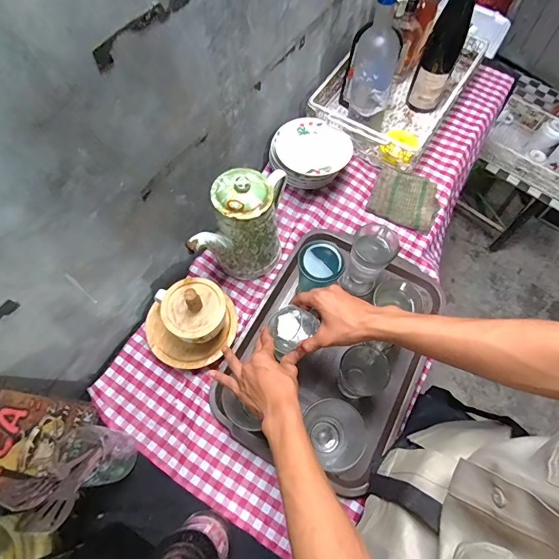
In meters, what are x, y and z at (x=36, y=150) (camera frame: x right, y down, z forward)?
(-0.231, -0.123, 0.359)

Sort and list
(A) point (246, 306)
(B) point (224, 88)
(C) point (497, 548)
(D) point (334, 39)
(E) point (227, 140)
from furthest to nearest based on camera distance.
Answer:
(D) point (334, 39) > (A) point (246, 306) > (E) point (227, 140) > (B) point (224, 88) > (C) point (497, 548)

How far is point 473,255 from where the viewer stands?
1554mm

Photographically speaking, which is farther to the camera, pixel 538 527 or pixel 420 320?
pixel 420 320

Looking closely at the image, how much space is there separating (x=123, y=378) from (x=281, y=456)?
0.359 m

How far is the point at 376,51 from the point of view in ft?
2.135

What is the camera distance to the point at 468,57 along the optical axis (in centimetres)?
90.0

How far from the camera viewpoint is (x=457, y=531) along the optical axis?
13.67 inches

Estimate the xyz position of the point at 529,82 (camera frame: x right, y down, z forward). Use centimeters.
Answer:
(92.6, -73.0, 140.3)

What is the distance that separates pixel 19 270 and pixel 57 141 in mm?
150

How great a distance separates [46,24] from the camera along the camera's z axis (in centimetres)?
31.3

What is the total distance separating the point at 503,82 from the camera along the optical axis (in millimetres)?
888

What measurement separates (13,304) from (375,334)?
0.426 m

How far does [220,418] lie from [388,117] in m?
0.732

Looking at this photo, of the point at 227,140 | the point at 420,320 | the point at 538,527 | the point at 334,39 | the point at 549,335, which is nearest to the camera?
the point at 538,527

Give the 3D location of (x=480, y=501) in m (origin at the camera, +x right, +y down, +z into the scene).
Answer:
(0.172, 0.190, 0.324)

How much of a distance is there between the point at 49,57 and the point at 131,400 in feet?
1.652

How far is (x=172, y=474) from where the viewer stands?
586 millimetres

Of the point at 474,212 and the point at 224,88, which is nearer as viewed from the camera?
the point at 224,88

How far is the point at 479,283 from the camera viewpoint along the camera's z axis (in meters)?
1.498

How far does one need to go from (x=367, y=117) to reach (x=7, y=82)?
2.017ft

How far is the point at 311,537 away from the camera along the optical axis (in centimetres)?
33.4

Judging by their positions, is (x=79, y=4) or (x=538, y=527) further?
(x=79, y=4)
